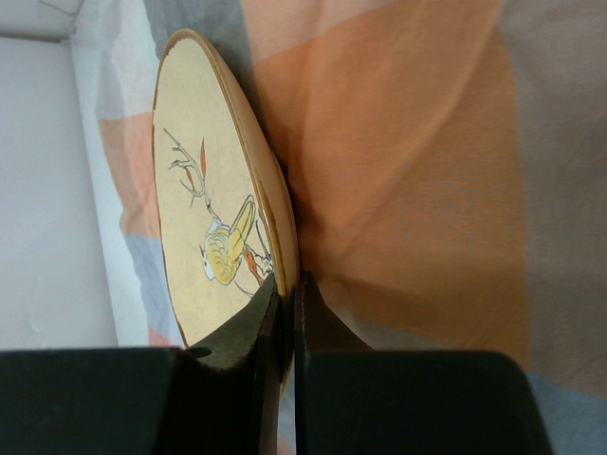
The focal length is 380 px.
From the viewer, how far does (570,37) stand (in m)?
0.068

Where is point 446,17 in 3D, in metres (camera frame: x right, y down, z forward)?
(0.032, -0.048, 0.084)

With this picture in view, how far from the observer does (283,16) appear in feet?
0.422

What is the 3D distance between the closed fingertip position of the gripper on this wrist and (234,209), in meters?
0.053

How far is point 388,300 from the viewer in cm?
12.6

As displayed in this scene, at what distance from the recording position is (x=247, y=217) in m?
0.173

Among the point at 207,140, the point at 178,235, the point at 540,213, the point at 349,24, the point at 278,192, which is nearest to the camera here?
the point at 540,213

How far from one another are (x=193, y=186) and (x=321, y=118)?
122 millimetres

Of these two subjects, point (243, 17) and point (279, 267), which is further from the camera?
point (243, 17)

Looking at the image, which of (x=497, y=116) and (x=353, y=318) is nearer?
(x=497, y=116)

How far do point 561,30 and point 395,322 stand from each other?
0.091 m

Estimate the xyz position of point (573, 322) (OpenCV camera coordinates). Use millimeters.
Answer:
(59, 21, 82)

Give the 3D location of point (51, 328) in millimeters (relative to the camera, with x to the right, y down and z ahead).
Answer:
(-437, 169, 638)

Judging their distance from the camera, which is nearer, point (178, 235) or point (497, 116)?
point (497, 116)

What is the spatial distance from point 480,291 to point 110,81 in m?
0.331

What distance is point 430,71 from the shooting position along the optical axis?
0.092 m

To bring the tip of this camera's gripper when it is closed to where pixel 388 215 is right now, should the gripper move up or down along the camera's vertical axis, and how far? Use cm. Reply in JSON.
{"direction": "up", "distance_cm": 2.4}

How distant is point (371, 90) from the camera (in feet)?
0.358

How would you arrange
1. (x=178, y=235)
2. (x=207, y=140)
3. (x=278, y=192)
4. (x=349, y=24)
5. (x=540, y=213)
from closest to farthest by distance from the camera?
(x=540, y=213) → (x=349, y=24) → (x=278, y=192) → (x=207, y=140) → (x=178, y=235)

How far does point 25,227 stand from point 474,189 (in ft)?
2.311

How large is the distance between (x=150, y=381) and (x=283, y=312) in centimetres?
6.7

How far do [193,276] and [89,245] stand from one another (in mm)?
506

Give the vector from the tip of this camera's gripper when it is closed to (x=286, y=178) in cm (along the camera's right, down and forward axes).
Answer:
(-0.2, -4.0, 0.0)

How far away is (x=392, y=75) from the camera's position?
102 millimetres

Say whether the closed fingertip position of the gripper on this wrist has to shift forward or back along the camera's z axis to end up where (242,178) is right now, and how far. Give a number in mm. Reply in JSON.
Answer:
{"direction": "forward", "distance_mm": 21}

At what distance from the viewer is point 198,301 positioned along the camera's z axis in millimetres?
247

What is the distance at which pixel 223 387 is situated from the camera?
0.149 ft
